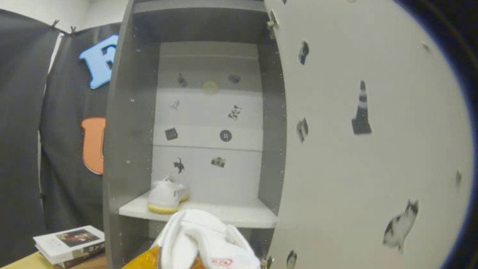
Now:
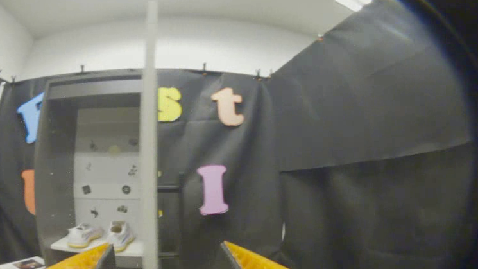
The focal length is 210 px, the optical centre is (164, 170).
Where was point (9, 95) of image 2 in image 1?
[69, 45]
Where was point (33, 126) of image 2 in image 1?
[99, 68]
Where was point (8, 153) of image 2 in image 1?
[65, 102]
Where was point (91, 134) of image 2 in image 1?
[179, 68]
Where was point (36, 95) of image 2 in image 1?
[102, 40]
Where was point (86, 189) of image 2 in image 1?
[171, 134]
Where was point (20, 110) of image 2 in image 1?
[82, 56]
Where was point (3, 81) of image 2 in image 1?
[61, 32]
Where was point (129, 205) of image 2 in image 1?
[229, 157]
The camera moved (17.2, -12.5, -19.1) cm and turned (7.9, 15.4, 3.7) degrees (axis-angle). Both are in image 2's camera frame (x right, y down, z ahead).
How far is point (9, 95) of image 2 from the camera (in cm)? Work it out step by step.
Match in image 1: (69, 45)
Lens distortion: too large to triangulate
Depth ≈ 106.9 cm
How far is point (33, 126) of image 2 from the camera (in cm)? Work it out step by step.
Match in image 1: (99, 68)
Lens distortion: too large to triangulate
Depth ≈ 107.1 cm
